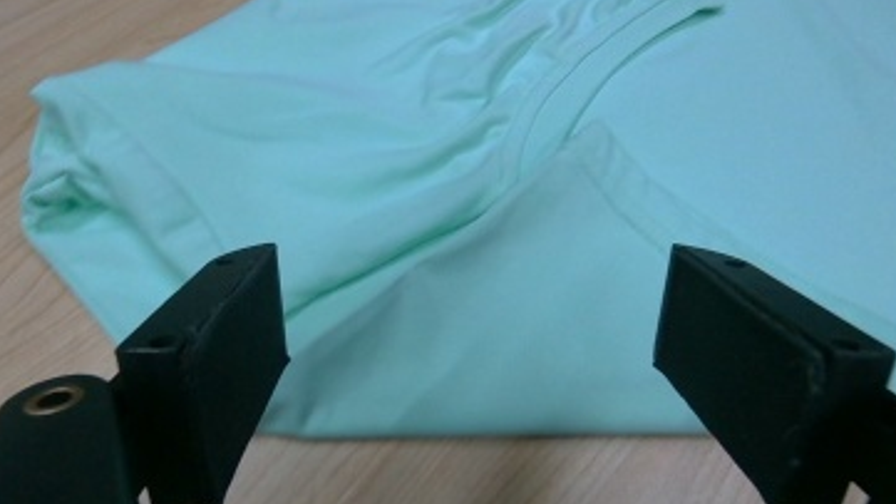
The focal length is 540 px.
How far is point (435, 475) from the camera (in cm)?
13.3
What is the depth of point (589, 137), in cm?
18.5
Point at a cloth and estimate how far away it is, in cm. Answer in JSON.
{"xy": [388, 125], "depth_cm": 18.7}
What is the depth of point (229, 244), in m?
0.164
